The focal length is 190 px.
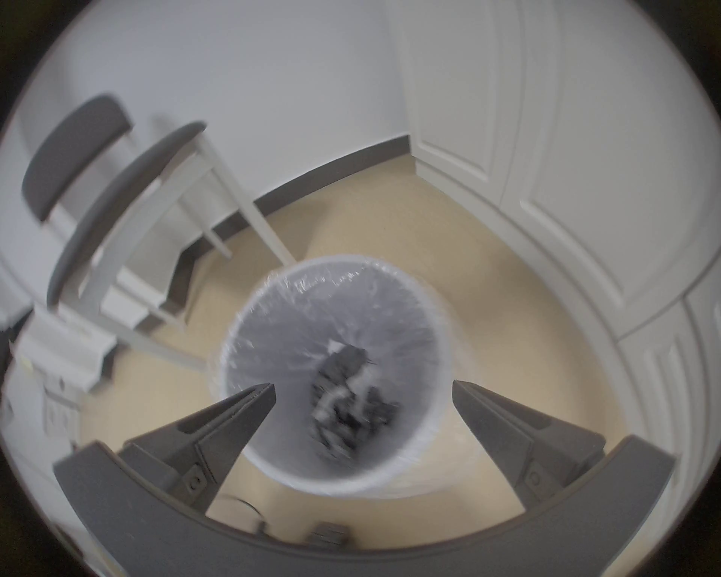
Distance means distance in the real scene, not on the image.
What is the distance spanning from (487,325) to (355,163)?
795 mm

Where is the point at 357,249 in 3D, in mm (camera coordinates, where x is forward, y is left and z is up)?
(549, 8, 113)

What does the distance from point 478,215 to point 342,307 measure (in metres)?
0.513

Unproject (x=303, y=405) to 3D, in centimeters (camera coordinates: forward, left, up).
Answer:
(21.7, 7.1, -14.4)

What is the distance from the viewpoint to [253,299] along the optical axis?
0.705ft

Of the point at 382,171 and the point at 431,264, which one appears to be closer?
the point at 431,264

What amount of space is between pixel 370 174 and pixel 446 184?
0.349 metres

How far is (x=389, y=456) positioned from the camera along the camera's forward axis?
4.50 inches

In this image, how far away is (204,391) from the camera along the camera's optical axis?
41.7cm

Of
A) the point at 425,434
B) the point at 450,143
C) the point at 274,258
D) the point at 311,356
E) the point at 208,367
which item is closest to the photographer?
the point at 425,434

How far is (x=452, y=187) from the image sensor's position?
538 mm

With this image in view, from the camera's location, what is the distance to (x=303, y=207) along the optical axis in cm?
74.3

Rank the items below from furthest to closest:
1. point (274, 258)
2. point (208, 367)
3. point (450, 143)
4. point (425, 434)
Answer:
1. point (274, 258)
2. point (450, 143)
3. point (208, 367)
4. point (425, 434)

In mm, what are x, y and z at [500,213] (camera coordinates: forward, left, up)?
(411, -356, 193)

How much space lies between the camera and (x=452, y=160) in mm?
456

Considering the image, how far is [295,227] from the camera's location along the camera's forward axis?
678mm

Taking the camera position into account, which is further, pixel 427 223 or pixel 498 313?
pixel 427 223

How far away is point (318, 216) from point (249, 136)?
1.301ft

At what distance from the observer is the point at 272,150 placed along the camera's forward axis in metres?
0.592

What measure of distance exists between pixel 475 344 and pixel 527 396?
151mm

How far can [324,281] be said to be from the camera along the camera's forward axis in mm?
223

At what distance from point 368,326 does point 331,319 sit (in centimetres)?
4.9

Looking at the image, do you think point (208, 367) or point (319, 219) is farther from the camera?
point (319, 219)
